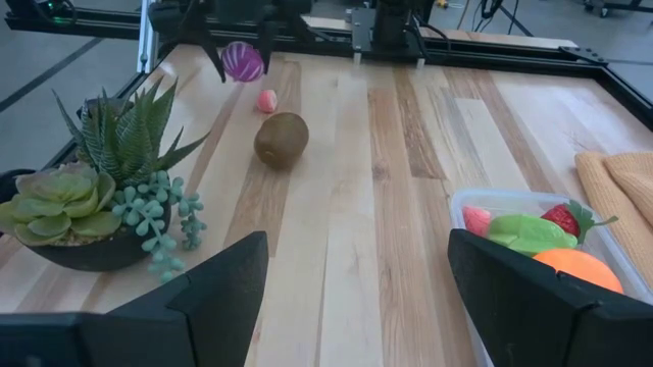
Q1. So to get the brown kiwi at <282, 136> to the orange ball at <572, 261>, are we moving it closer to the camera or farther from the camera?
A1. closer

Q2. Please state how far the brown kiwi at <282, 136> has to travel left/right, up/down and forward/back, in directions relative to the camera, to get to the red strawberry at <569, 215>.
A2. right: 237 mm / down: 74 mm / back: 75 mm

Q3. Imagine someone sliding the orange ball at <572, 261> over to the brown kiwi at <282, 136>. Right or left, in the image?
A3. left

